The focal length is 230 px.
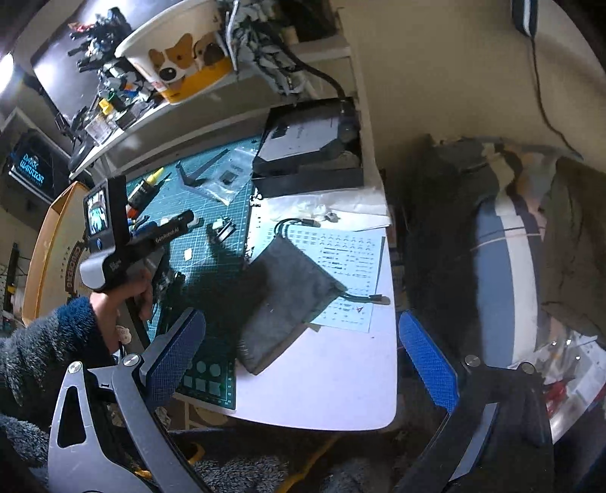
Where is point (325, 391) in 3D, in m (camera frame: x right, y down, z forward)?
(0.026, 0.158, 0.214)

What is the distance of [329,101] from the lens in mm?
336

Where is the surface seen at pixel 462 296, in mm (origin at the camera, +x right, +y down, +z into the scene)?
(327, 106, 383)

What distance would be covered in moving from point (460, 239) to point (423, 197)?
6.25 inches

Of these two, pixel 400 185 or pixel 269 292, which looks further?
pixel 400 185

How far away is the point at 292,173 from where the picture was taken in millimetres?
285

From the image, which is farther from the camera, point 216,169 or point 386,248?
point 216,169

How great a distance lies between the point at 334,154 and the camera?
10.14 inches

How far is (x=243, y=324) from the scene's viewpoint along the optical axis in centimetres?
26.6

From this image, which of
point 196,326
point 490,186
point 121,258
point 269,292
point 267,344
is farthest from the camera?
point 490,186

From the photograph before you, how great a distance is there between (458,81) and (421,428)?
0.924 meters

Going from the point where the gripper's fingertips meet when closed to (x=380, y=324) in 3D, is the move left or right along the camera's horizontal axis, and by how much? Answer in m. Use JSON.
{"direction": "right", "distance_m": 0.084}

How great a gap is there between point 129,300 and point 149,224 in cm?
17.3

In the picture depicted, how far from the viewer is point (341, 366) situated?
222 mm

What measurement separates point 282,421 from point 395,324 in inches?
6.60

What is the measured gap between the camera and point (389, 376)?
20.4cm

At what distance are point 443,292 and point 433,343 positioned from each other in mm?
424

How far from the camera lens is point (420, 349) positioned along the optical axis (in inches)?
3.42

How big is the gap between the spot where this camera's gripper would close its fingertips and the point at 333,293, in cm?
13.1

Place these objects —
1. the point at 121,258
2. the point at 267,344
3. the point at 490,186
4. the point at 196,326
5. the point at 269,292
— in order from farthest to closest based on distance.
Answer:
the point at 490,186 → the point at 269,292 → the point at 267,344 → the point at 121,258 → the point at 196,326

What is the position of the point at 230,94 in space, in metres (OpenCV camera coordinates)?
(-0.141, -0.298, 0.381)

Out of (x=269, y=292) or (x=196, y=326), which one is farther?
(x=269, y=292)

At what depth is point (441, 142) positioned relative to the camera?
20.44 inches

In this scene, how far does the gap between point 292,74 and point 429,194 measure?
0.434m

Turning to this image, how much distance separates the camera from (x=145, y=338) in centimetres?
23.1

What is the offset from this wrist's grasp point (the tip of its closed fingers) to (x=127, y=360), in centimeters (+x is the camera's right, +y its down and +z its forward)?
(-6.9, 0.9, -6.4)

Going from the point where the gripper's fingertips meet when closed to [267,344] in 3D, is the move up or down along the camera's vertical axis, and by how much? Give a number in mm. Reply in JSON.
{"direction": "down", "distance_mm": 78}
